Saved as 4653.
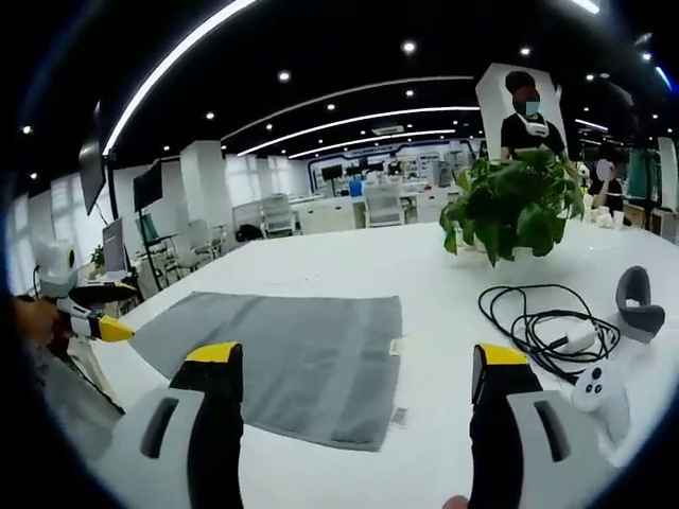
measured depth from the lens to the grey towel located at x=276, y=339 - 0.39 meters
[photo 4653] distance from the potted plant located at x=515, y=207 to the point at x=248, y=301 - 0.68 meters
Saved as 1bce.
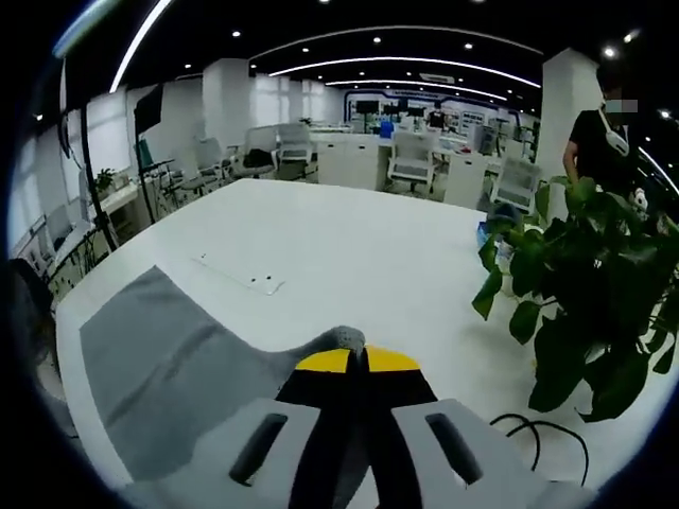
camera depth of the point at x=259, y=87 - 4.26 meters
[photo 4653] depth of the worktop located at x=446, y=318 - 0.38 meters
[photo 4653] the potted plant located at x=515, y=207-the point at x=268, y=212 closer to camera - the potted plant located at x=515, y=207
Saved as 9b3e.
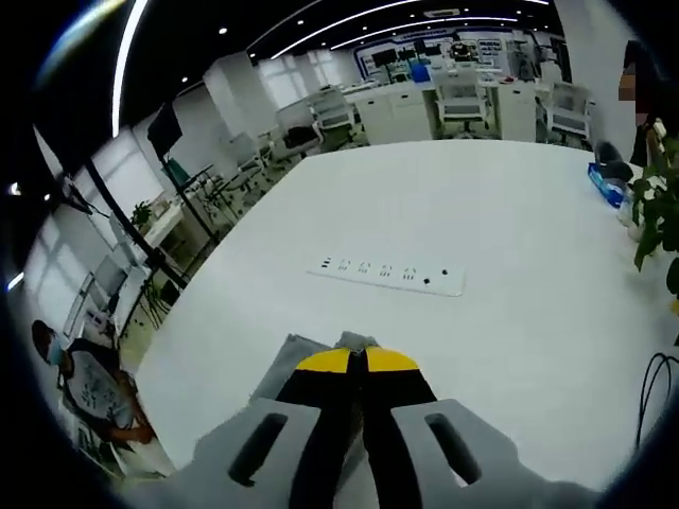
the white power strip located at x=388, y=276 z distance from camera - 0.38 meters
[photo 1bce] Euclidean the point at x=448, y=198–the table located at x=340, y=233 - 2.17 meters
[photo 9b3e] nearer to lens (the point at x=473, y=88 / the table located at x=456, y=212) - the table located at x=456, y=212
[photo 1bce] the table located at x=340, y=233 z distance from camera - 0.59 meters
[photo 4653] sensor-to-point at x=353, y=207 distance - 2.96 meters
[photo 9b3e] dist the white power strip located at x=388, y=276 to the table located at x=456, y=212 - 0.20 meters
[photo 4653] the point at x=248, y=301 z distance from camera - 0.56 meters
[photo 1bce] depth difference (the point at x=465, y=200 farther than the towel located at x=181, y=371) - 2.04 meters
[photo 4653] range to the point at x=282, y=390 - 0.27 meters
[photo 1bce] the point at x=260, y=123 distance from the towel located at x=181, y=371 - 5.89 meters
